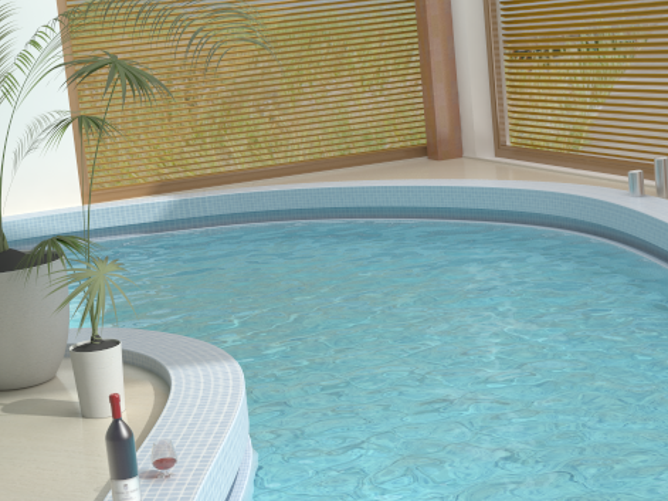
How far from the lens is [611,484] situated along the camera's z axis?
5258mm

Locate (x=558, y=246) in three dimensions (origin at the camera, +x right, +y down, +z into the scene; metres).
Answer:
(1.76, -0.04, 10.19)

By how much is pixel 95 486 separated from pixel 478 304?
4074 mm

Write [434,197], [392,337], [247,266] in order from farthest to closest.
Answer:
[434,197], [247,266], [392,337]

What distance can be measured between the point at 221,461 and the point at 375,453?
102 cm

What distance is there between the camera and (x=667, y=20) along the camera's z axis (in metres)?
11.3

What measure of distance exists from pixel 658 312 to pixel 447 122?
663cm

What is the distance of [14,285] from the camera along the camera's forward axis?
6204 millimetres

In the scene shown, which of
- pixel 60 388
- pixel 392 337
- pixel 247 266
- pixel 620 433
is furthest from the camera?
pixel 247 266

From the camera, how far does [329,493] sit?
539 cm

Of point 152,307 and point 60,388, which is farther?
point 152,307

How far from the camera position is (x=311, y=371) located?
725 cm

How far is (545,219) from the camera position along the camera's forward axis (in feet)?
36.4

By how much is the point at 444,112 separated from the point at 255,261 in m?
4.30

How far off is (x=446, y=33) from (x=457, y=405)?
8.31 metres

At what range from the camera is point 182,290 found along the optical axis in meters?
9.81

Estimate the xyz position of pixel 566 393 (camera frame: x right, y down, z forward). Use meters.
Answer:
(1.15, 0.71, 6.47)

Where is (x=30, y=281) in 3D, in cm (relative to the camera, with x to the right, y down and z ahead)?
(-153, 16, 624)

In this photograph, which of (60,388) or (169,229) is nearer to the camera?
(60,388)

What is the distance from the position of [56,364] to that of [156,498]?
2.14 m

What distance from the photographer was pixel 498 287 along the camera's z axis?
8.95 meters

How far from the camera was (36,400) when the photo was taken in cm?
619
